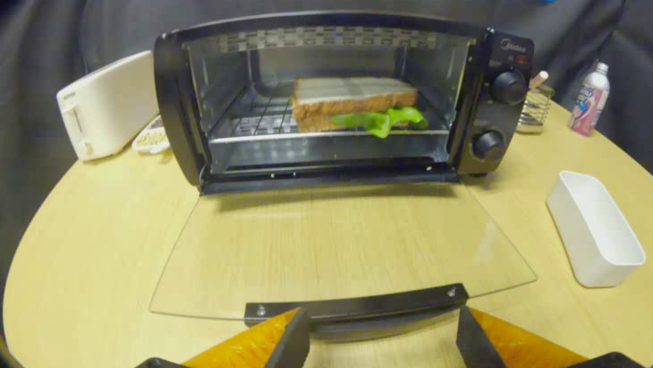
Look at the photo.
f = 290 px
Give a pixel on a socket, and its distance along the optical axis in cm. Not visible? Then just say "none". none
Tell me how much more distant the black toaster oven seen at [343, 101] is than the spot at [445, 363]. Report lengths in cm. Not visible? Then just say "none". approximately 9.3 centimetres
